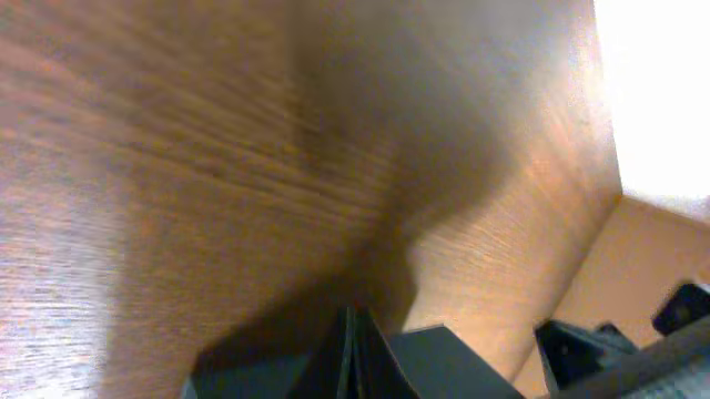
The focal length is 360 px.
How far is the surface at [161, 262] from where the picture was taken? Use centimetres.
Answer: 14.2 centimetres
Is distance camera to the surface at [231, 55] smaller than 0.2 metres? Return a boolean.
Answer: true
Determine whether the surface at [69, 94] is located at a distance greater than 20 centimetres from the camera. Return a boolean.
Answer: false
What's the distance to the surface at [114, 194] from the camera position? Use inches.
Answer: 4.8 inches
